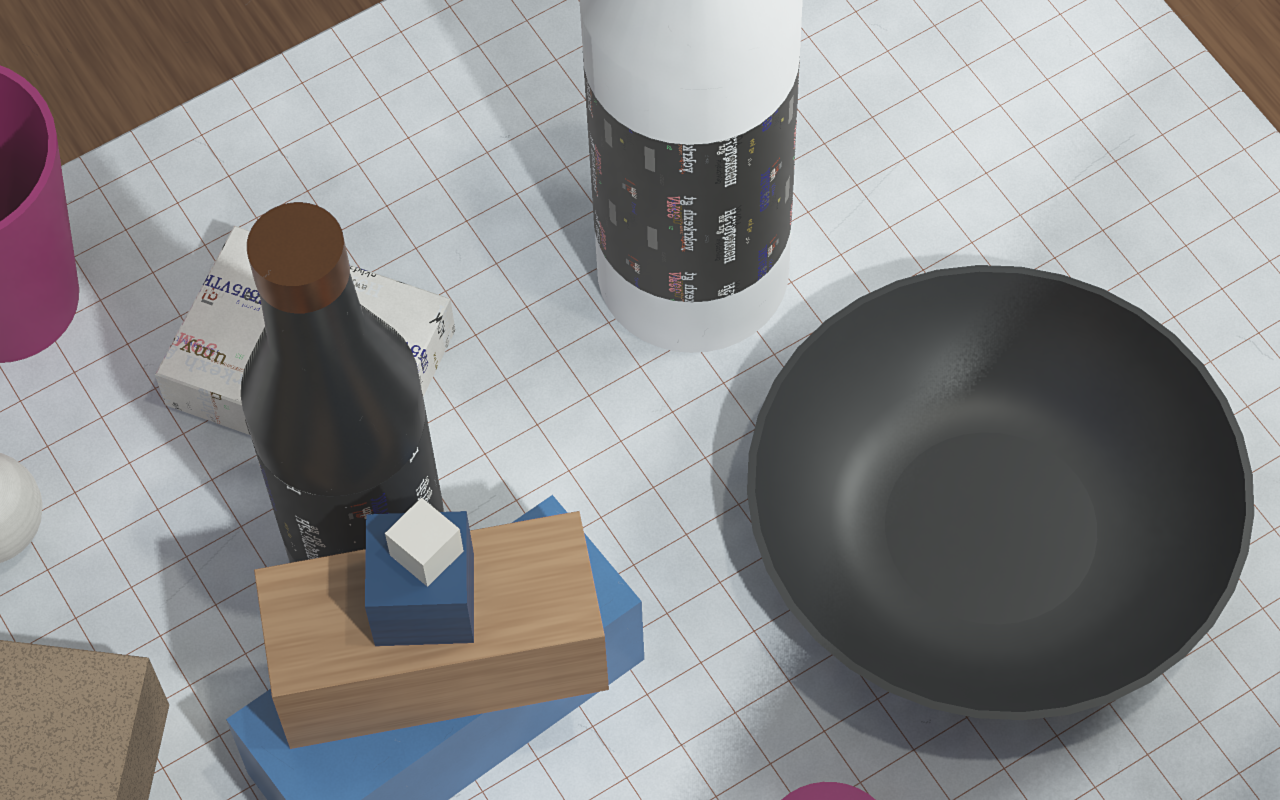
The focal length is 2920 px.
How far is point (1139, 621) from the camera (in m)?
1.06
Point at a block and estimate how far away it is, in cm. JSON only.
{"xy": [433, 683], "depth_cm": 98.0}
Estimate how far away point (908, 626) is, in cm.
107.6
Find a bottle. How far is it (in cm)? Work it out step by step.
Pixel: (329, 392)
Opposite edges: (241, 392), (414, 359)
Span in the image = √((414 − 241)² + (392 − 359)²) = 176 px
Actual span ≈ 5.8 cm
Distance from the camera = focal length × actual span / span in the image = 2920 × 5.8 / 176 = 96.2 cm
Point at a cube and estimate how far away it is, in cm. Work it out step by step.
Pixel: (424, 542)
Opposite edges: (400, 518), (448, 565)
Span in the image = √((448 − 400)² + (565 − 518)²) = 67 px
Actual span ≈ 2.2 cm
Distance from the camera = focal length × actual span / span in the image = 2920 × 2.2 / 67 = 95.9 cm
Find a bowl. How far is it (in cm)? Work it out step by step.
Pixel: (1000, 492)
Opposite edges: (751, 445), (1250, 540)
Span in the image = √((1250 − 751)² + (540 − 445)²) = 508 px
Actual span ≈ 18.3 cm
Distance from the camera = focal length × actual span / span in the image = 2920 × 18.3 / 508 = 105.2 cm
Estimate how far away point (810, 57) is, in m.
1.20
